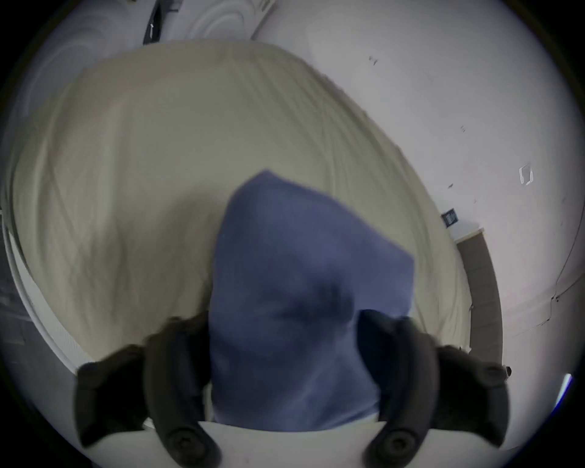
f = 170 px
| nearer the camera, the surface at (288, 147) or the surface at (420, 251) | surface at (288, 147) |
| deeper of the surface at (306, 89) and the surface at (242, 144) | surface at (306, 89) |
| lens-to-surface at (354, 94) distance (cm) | 72.0 |
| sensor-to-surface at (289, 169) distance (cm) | 17.8 |
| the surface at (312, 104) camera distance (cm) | 27.4 |
